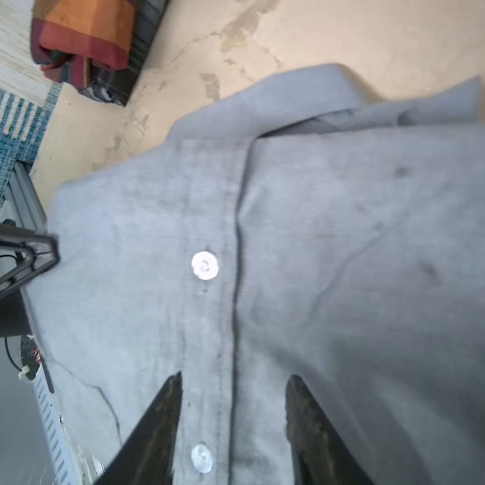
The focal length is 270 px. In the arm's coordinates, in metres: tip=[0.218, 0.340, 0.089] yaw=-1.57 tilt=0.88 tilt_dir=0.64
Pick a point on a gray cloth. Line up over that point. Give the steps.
Gray cloth: at (414, 238)
Spot straight below the gripper: (275, 374)
Error right in the image ≈ 0.057 m
Error up in the image ≈ 0.051 m
Image right, in the arm's axes = (cos(yaw), sin(yaw)) = (cos(-1.57), sin(-1.57)) = (0.001, -1.000)
Image up, in the arm's axes = (-sin(yaw), cos(yaw)) = (1.000, 0.001)
Move = error right × image right + error up × image up = 0.057 × (0.001, -1.000) + 0.051 × (1.000, 0.001) = (0.051, -0.057) m
New position = tip + move = (0.218, 0.340) + (0.051, -0.057) = (0.269, 0.283) m
Length of the move = √(0.051² + (-0.057)²) = 0.076 m
Lined up already (within 0.02 m)? 0.076 ≥ 0.02, so no
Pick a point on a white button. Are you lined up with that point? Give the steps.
White button: at (204, 260)
Spot straight below the gripper: (275, 374)
Error right in the image ≈ -0.026 m
Error up in the image ≈ 0.048 m
Image right, in the arm's axes = (cos(yaw), sin(yaw)) = (cos(-1.57), sin(-1.57)) = (0.001, -1.000)
Image up, in the arm's axes = (-sin(yaw), cos(yaw)) = (1.000, 0.001)
Move = error right × image right + error up × image up = -0.026 × (0.001, -1.000) + 0.048 × (1.000, 0.001) = (0.048, 0.026) m
New position = tip + move = (0.218, 0.340) + (0.048, 0.026) = (0.266, 0.366) m
Length of the move = √(0.048² + 0.026²) = 0.055 m
Lined up (within 0.02 m)? 0.055 ≥ 0.02, so no
